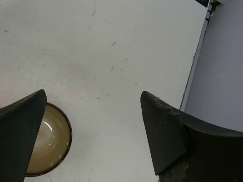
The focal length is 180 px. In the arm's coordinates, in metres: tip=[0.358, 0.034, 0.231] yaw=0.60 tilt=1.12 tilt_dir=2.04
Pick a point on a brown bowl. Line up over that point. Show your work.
Brown bowl: at (48, 145)
Going straight down, the gripper lands at: (68, 106)
Error right in the image: about -0.033 m
Error up in the image: about -0.071 m
Image right, in the arm's axes = (cos(yaw), sin(yaw)) = (cos(0.60), sin(0.60)) = (0.825, 0.565)
Image up, in the arm's axes = (-sin(yaw), cos(yaw)) = (-0.565, 0.825)
Move = error right * image right + error up * image up = -0.033 * (0.825, 0.565) + (-0.071) * (-0.565, 0.825) = (0.013, -0.077) m
Target = tip + move = (0.358, 0.034) + (0.013, -0.077) = (0.371, -0.043) m
Distance to move = sqrt(0.013^2 + (-0.077)^2) = 0.078 m
Lined up before moving (within 0.02 m)? 0.078 >= 0.02, so no
